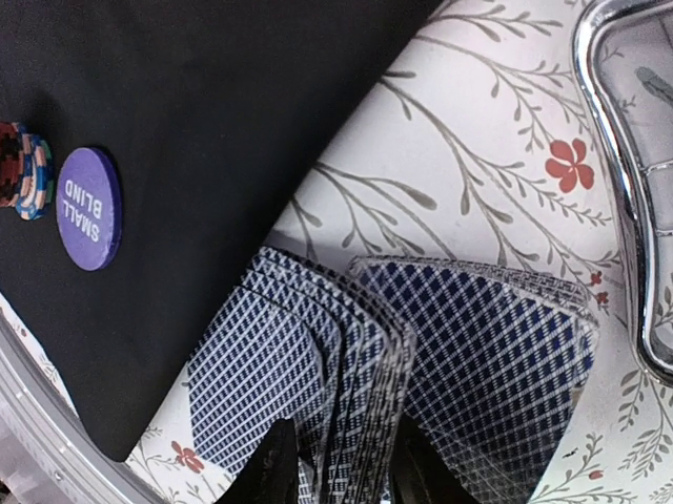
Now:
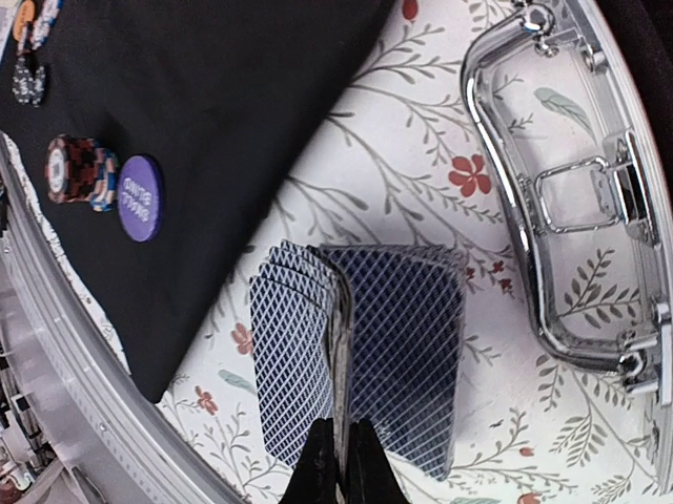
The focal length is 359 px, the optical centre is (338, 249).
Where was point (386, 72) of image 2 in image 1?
[461, 23]
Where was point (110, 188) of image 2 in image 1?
[41, 187]
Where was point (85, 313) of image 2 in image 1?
[20, 345]
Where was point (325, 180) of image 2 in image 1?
[372, 166]
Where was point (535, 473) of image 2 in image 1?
[600, 493]
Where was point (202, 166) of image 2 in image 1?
[173, 148]
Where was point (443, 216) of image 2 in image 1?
[536, 218]
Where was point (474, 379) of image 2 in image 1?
hidden
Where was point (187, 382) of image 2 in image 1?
[160, 436]
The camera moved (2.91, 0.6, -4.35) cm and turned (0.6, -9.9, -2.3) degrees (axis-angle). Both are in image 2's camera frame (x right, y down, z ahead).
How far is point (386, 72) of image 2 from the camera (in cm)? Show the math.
Match in image 1: (461, 23)
Lens distortion: too large to triangulate
Depth: about 11.2 cm
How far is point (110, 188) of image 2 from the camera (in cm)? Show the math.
Match in image 1: (41, 187)
Lens distortion: too large to triangulate
Depth: about 18.1 cm
